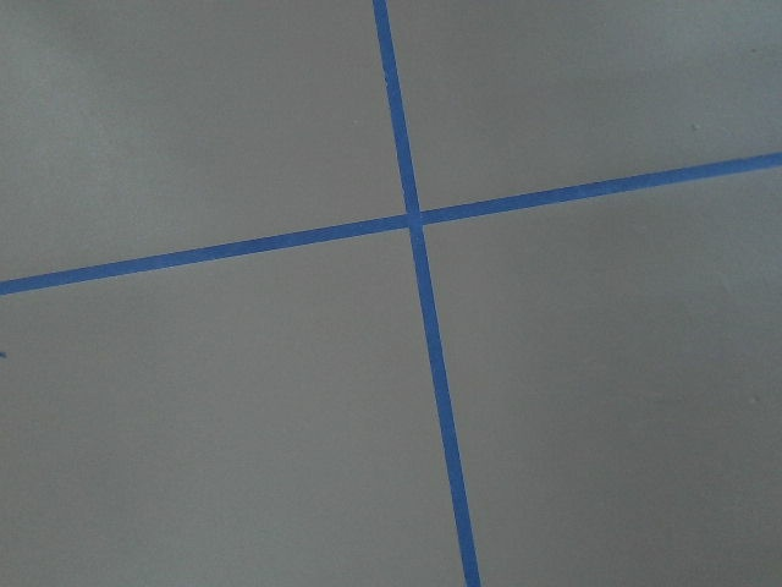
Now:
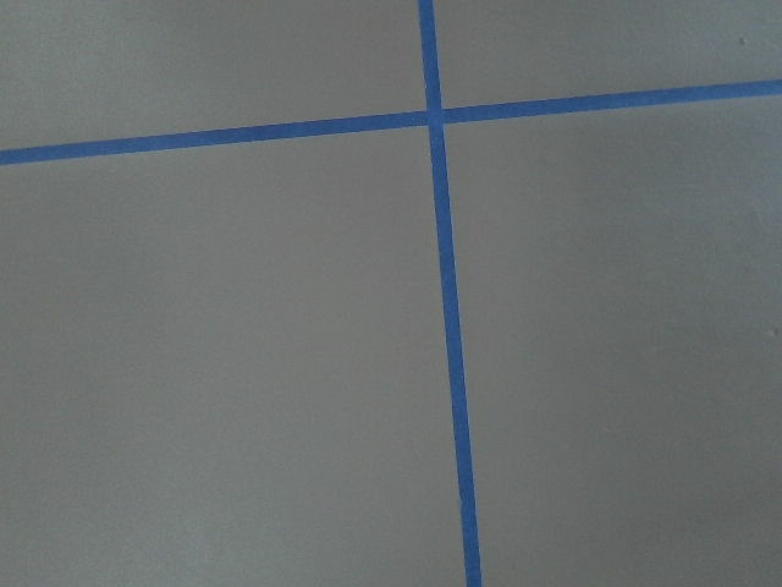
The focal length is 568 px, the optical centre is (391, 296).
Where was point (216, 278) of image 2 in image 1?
[221, 382]
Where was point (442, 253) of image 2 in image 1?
[431, 345]
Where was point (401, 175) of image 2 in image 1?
[386, 275]
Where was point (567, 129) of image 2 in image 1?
[537, 221]
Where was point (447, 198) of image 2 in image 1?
[431, 293]
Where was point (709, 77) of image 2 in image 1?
[666, 163]
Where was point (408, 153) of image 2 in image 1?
[392, 254]
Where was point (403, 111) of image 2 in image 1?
[385, 216]
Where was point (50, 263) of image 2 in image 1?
[68, 379]
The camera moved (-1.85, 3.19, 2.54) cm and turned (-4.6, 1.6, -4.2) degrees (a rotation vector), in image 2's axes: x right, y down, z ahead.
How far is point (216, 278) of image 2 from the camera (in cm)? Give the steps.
Same point in image 1: (221, 382)
Lens distortion: small
Without the rotation = (221, 382) rotated by (4.6, -1.6, 4.2) degrees = (201, 323)
Parallax in y = 323 - 278 = 45 px
Pixels from centre = 323 - 296 = 27 px
Depth = (focal length * move down - pixels from centre * move ahead) / parallax = (568 * 3.19 - 27 * 2.54) / 45 = (1811.92 - 68.58) / 45 = 1743.34 / 45 = 38.7 cm
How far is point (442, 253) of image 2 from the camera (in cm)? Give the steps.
Same point in image 1: (431, 345)
Lens distortion: small
Without the rotation = (431, 345) rotated by (4.6, -1.6, 4.2) degrees = (413, 301)
Parallax in y = 301 - 253 = 48 px
Pixels from centre = 301 - 296 = 5 px
Depth = (focal length * move down - pixels from centre * move ahead) / parallax = (568 * 3.19 - 5 * 2.54) / 48 = (1811.92 - 12.7) / 48 = 1799.22 / 48 = 37.5 cm
